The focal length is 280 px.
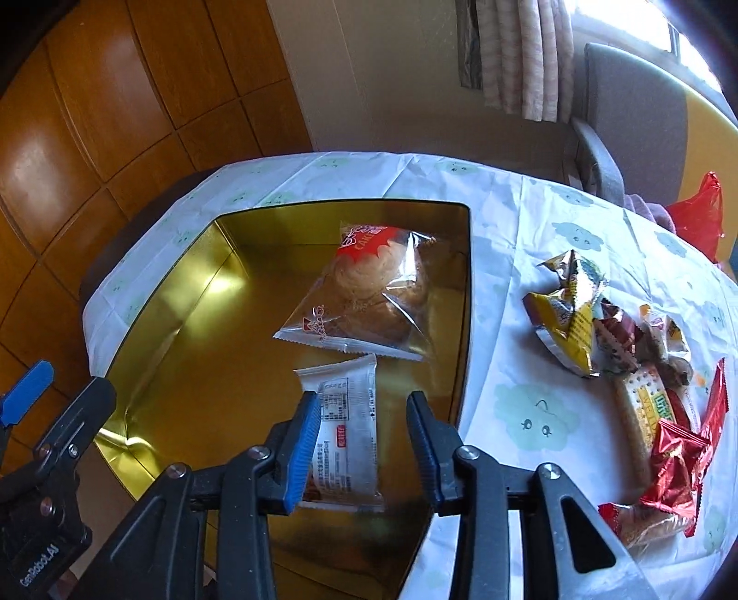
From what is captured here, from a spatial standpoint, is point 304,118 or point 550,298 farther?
point 304,118

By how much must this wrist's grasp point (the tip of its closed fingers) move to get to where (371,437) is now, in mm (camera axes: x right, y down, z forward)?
(3, 24, 10)

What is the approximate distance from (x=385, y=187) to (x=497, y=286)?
205mm

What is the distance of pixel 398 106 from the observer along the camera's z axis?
1.07 m

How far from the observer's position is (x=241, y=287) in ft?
0.91

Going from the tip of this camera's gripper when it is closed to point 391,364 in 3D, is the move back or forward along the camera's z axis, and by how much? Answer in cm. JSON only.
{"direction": "forward", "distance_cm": 6.4}

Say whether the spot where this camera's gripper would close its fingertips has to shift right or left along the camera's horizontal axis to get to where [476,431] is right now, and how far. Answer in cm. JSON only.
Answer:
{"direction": "right", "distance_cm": 6.9}

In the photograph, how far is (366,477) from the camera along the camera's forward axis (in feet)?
0.43

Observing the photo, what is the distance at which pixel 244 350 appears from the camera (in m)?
0.23

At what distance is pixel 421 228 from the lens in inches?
8.98

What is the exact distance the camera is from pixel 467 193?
0.986 feet

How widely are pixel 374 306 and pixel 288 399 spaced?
0.09m

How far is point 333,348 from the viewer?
17.6 cm

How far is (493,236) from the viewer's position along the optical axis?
0.819 ft

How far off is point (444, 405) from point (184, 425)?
20.7cm

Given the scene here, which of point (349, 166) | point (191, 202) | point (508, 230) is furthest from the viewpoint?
point (191, 202)

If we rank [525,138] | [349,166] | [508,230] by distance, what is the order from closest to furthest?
1. [508,230]
2. [349,166]
3. [525,138]

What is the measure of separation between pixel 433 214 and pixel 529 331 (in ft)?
0.39

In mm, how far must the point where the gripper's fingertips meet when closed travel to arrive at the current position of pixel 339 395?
28

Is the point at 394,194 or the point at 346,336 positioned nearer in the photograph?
the point at 346,336

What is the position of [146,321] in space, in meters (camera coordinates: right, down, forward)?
(-0.214, -0.001, 0.222)

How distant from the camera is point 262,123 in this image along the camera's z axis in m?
1.17

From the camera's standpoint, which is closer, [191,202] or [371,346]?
[371,346]

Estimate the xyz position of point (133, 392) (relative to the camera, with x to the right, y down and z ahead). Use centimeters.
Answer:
(-22.9, 7.0, 20.9)

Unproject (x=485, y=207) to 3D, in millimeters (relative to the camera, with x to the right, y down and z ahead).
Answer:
(139, -130, 279)

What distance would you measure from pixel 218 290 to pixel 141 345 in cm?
10.7

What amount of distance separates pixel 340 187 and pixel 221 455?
1.141 ft
